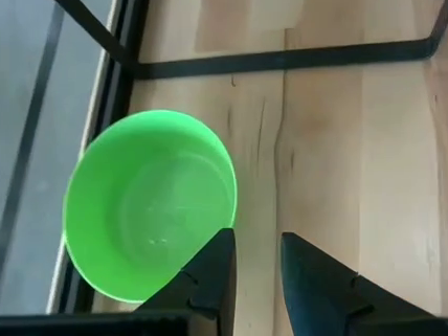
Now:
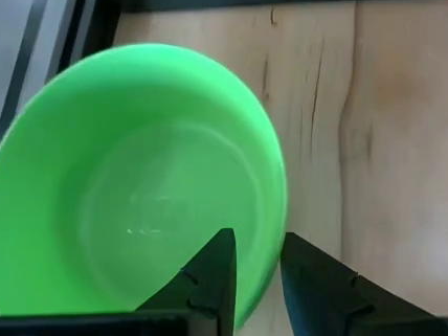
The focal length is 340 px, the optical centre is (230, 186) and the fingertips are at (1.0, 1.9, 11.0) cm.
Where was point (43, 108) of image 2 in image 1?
[95, 151]
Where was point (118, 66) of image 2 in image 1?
[140, 123]
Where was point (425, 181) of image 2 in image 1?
[325, 182]
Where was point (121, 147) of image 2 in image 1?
[140, 169]
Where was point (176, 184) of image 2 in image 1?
[178, 196]
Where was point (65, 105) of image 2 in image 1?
[107, 148]
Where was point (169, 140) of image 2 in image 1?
[170, 164]
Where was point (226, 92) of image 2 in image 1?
[206, 136]
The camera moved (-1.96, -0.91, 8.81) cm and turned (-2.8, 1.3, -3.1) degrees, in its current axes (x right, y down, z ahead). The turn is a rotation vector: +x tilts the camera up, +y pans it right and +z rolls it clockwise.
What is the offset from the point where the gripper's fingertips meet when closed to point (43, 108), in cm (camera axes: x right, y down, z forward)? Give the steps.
In image 1: (95, 151)
Lens distortion: small
Without the rotation = (95, 151) rotated by (2.8, -1.3, 3.1) degrees = (88, 126)
Shift in x = 88 - 43 = 45 px
Pixels from centre = 88 - 230 = -142 px
Depth = (focal length · move right - pixels from centre · move ahead) / shift = (340 · (-1.96) - (-142) · 8.81) / 45 = (-666.4 - (-1251.02)) / 45 = 584.62 / 45 = 13.0 cm
Right of the camera = (x - centre x) · depth / focal length = (43 - 230) · 13.0 / 340 = -7.2 cm
Down from the camera = (y - centre y) · depth / focal length = (108 - 186) · 13.0 / 340 = -3.0 cm
Offset = (right, down, depth) - fingertips = (-7.2, -3.0, 13.0) - (1.0, 1.9, 11.0) = (-8.2, -4.9, 2.0) cm
If I closed now, would that point be between the fingertips? no
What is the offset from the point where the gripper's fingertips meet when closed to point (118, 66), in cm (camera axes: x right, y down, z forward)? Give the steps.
In image 1: (140, 123)
Lens distortion: small
Without the rotation = (140, 123) rotated by (2.8, -1.3, 3.1) degrees = (135, 100)
Shift in y = 100 - 66 = 34 px
Pixels from centre = 100 - 186 = -86 px
Depth = (focal length · move down - pixels from centre · move ahead) / shift = (340 · (-0.91) - (-86) · 8.81) / 34 = (-309.4 - (-757.66)) / 34 = 448.26 / 34 = 13.2 cm
Right of the camera = (x - centre x) · depth / focal length = (118 - 230) · 13.2 / 340 = -4.3 cm
Down from the camera = (y - centre y) · depth / focal length = (66 - 186) · 13.2 / 340 = -4.7 cm
Offset = (right, down, depth) - fingertips = (-4.3, -4.7, 13.2) - (1.0, 1.9, 11.0) = (-5.3, -6.6, 2.2) cm
If I closed now, would that point be between the fingertips? no
